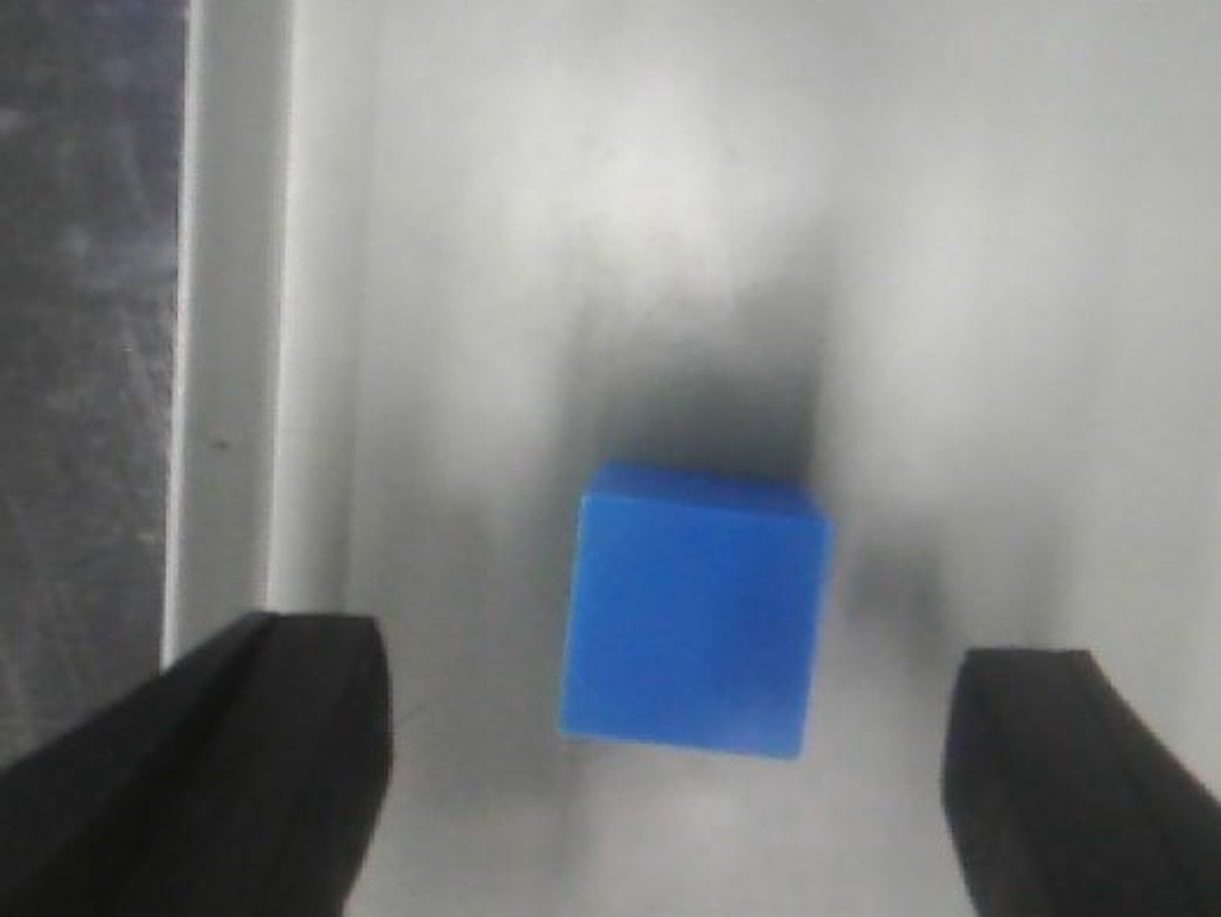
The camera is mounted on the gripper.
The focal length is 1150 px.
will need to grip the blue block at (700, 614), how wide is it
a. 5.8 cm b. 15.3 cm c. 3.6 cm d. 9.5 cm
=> c
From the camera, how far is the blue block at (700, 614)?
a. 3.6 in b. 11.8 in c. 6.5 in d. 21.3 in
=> c
